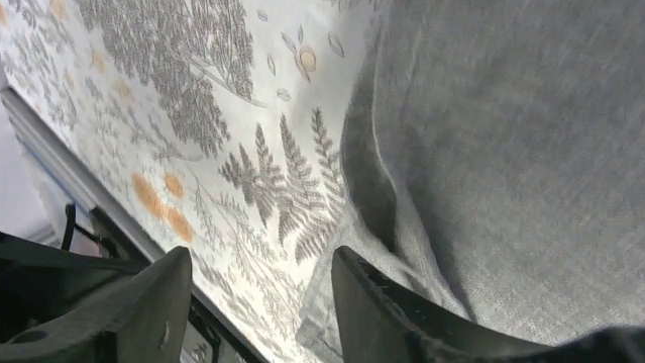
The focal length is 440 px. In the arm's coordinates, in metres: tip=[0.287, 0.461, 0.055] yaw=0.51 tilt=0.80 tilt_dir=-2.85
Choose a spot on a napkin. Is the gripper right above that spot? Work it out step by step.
Napkin: pixel (538, 122)
Where the gripper would land: (341, 191)
Gap right in the picture ≈ 0.054 m
Gap up in the picture ≈ 0.053 m
Picture right, in the arm's axes = (cos(yaw), sin(yaw)) = (cos(0.51), sin(0.51)) = (0.873, 0.488)
Picture up, in the arm's axes = (-sin(yaw), cos(yaw)) = (-0.488, 0.873)
Move = gap right × picture right + gap up × picture up = 0.054 × (0.873, 0.488) + 0.053 × (-0.488, 0.873) = (0.021, 0.073) m
Goal = tip + move = (0.287, 0.461) + (0.021, 0.073) = (0.308, 0.534) m
Distance to move = √(0.021² + 0.073²) = 0.076 m
Lined up (within 0.02 m)? 0.076 ≥ 0.02, so no
